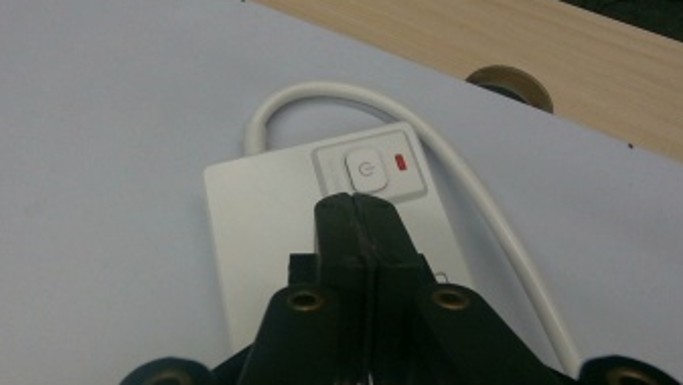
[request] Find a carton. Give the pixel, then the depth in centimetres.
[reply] not in this picture
[request] If I'm looking through this camera, how far away is the surface at (582, 110) (centimetres)?
[reply] roughly 23.4 centimetres
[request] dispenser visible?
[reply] no
